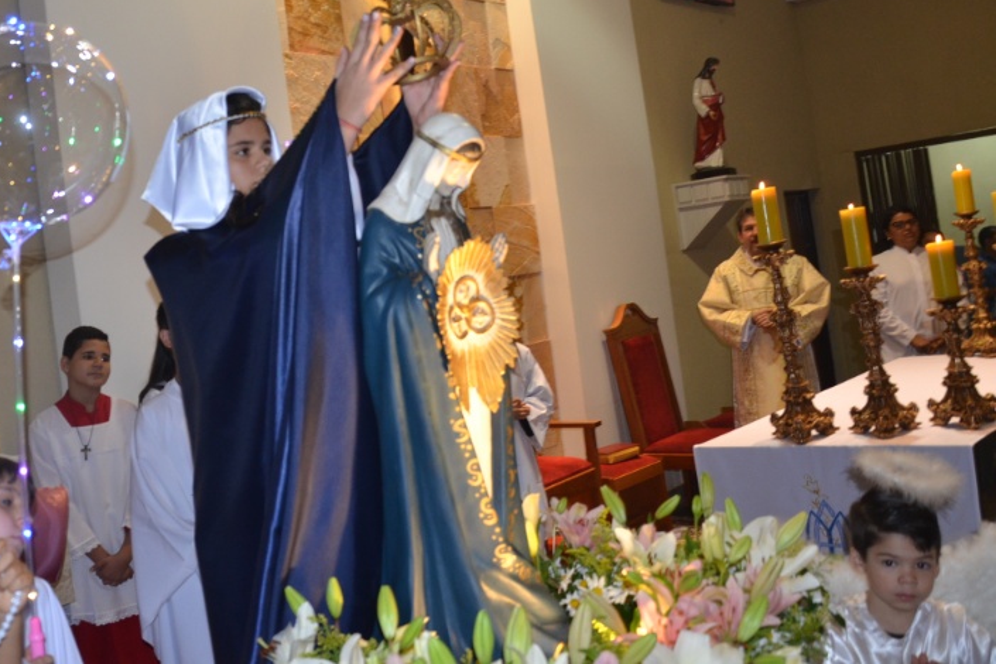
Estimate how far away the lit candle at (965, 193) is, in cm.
466.0
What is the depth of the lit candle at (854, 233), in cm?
412.1
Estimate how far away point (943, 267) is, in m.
4.230
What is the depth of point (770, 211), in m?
4.117
